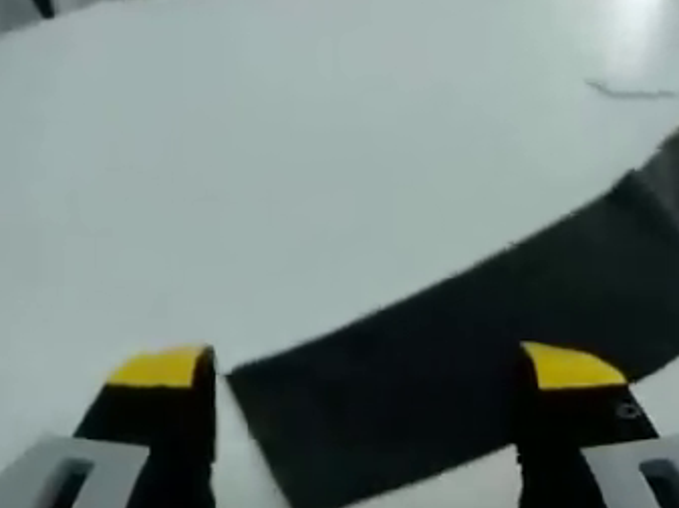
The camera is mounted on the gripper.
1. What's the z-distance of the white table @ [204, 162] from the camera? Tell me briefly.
Estimated at 13.4 in.
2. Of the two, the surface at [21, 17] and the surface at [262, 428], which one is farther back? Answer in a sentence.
The surface at [21, 17] sits farther back.
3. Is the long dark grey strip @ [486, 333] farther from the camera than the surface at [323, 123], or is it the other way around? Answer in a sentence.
The surface at [323, 123] is farther.
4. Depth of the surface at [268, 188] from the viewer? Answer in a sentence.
The depth is 12.3 in.
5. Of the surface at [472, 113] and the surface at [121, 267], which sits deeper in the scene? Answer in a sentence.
I'd go with the surface at [472, 113].
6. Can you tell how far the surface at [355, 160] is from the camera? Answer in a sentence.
It's 13.0 in away.
